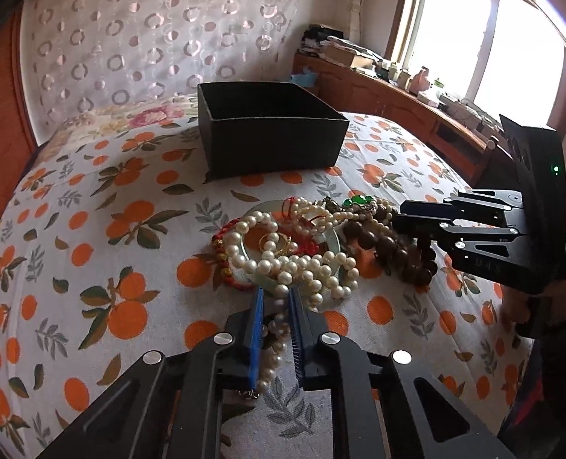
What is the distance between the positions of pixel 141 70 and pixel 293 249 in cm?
208.0

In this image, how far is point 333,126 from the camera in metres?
0.20

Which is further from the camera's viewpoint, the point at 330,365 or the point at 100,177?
the point at 100,177

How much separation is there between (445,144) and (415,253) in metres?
1.26

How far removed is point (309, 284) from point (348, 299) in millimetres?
33

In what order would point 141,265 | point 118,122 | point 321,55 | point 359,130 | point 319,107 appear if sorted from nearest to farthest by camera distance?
point 141,265
point 319,107
point 359,130
point 118,122
point 321,55

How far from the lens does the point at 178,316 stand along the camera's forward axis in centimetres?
11.6

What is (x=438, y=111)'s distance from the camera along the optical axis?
3.443 ft

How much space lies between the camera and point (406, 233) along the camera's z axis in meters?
0.18

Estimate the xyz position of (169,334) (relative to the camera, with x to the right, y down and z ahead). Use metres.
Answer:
(-0.062, 0.058, 0.107)

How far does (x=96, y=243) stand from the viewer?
13.3 cm

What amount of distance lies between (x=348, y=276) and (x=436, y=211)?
0.368 ft

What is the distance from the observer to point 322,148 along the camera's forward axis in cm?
21.3

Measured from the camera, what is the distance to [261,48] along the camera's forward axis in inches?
63.30

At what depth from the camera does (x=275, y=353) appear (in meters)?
0.11

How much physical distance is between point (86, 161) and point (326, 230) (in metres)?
0.28

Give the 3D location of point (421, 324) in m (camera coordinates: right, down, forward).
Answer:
(0.100, 0.067, 0.135)

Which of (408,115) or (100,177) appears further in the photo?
(408,115)

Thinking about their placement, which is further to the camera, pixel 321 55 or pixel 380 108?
pixel 321 55

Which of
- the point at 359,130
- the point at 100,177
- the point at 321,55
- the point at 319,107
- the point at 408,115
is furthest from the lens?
the point at 321,55

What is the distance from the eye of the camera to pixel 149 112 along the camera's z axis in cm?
90.3

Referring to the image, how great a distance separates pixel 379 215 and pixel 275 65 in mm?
2237

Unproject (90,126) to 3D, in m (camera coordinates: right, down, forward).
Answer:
(-0.919, -0.509, 0.744)
